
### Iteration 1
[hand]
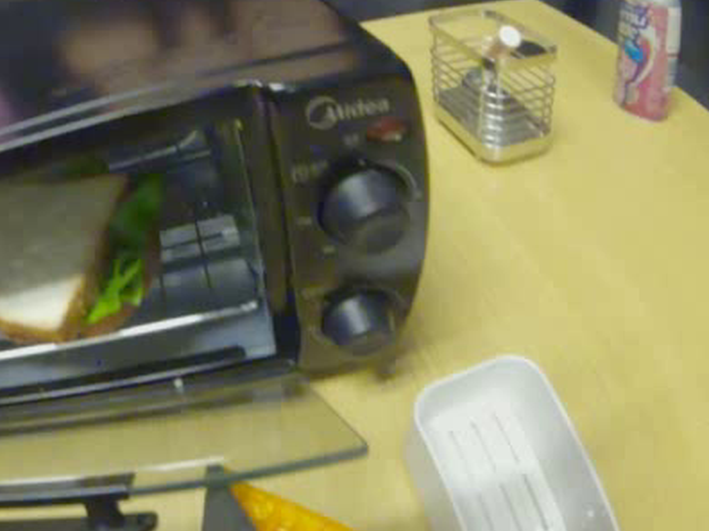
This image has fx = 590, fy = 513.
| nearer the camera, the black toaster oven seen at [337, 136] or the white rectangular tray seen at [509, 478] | The black toaster oven |
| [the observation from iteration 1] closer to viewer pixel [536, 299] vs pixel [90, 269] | Pixel [90, 269] |
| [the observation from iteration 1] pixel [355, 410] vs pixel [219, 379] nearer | Pixel [219, 379] |

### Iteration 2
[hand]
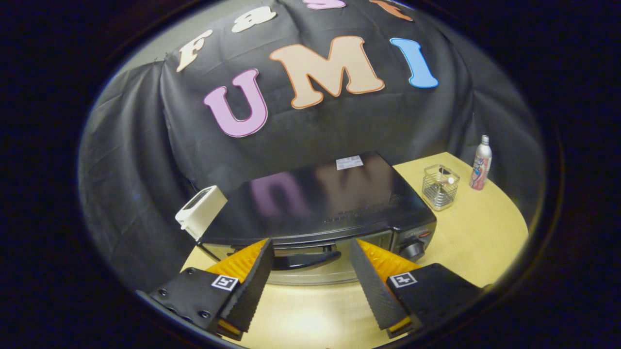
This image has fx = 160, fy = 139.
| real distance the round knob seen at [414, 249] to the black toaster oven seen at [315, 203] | 146 mm |
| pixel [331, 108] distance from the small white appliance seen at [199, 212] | 612 mm |
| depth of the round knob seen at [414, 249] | 146 mm |
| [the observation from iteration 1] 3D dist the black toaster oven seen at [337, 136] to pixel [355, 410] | 177 mm |
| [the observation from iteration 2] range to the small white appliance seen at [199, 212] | 392 mm |
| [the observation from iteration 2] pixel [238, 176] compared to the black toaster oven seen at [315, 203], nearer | The black toaster oven seen at [315, 203] |
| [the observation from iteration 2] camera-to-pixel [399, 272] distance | 75 mm |
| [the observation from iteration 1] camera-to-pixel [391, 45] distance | 651 mm |
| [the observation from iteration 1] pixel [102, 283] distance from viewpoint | 249 mm |
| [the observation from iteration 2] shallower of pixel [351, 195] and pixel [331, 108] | Pixel [351, 195] |
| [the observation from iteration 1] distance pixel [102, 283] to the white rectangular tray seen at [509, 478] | 232 mm |
